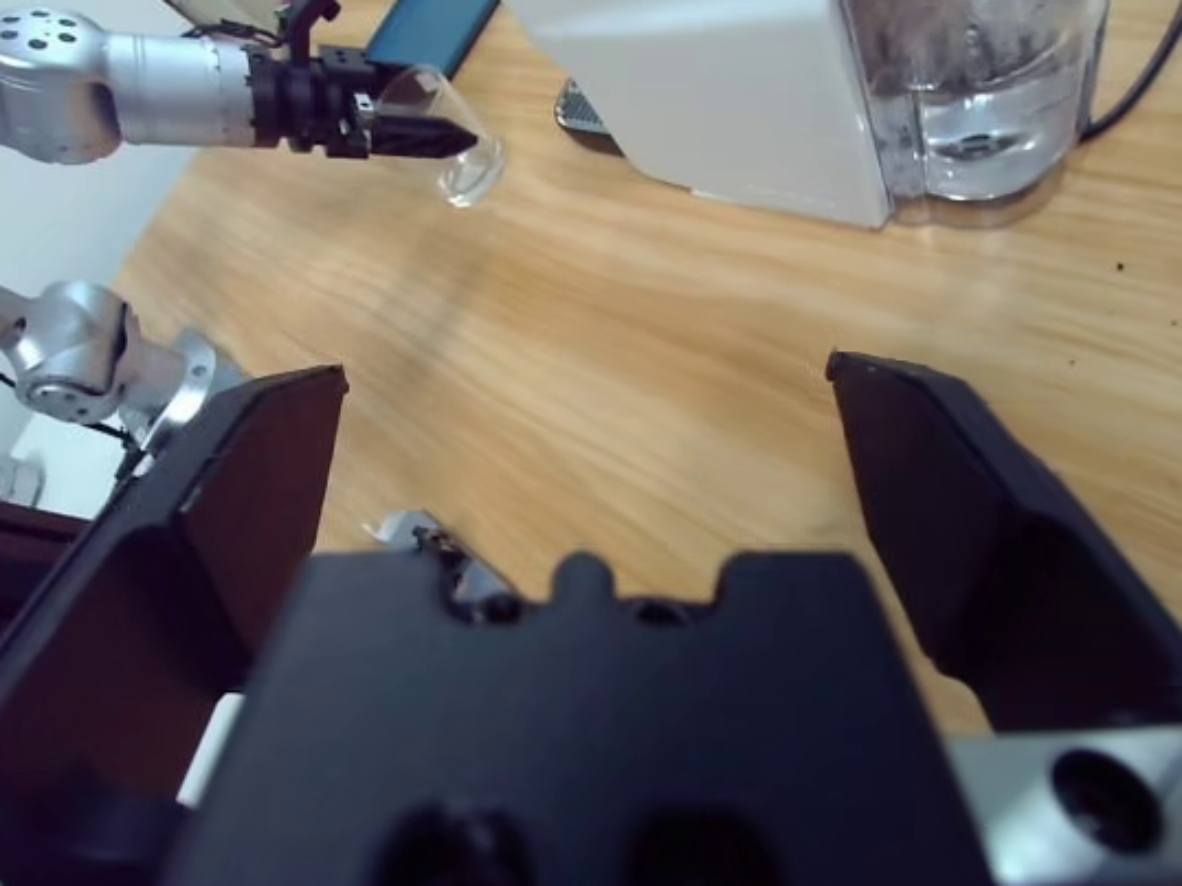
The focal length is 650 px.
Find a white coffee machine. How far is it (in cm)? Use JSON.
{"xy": [833, 29], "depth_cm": 23.9}
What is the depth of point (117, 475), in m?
0.620
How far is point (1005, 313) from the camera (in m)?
0.300
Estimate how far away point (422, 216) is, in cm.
56.9
